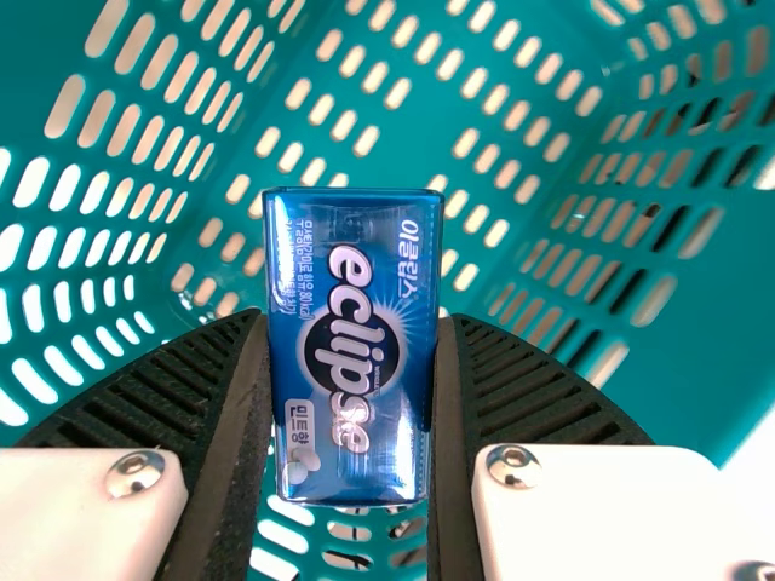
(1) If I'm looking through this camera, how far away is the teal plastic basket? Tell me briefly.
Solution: Somewhere near 290 mm.
